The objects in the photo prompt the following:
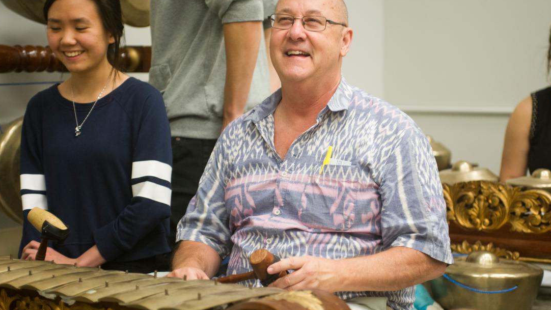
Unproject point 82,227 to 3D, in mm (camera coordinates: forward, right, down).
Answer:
(1673, -412, 156)

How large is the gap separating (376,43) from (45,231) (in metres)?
3.90

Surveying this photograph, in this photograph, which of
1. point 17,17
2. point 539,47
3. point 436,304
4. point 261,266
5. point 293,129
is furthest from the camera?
point 539,47

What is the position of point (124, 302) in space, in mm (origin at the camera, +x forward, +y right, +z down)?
(1013, -196, 191)

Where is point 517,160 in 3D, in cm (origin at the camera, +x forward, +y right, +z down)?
(284, 89, 2)

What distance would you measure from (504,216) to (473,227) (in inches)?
4.3

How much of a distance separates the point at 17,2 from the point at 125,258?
118cm

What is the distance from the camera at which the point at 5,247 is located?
2.72m

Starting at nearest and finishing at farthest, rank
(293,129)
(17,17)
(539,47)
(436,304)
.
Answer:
(293,129)
(436,304)
(17,17)
(539,47)

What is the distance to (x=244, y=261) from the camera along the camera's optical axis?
145cm

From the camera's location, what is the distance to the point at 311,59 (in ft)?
4.80

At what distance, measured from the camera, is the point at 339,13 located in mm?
1490

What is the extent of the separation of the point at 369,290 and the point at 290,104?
0.41 metres

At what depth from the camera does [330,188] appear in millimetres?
1387

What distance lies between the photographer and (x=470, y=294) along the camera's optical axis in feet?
7.43

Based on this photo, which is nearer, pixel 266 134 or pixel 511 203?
pixel 266 134

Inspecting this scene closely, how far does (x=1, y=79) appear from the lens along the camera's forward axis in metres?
2.71

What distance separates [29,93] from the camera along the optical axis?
111 inches

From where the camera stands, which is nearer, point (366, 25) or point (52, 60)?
point (52, 60)

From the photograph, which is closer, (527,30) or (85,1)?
(85,1)

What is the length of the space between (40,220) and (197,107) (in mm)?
622

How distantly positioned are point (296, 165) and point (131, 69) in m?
1.34

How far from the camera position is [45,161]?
170 centimetres
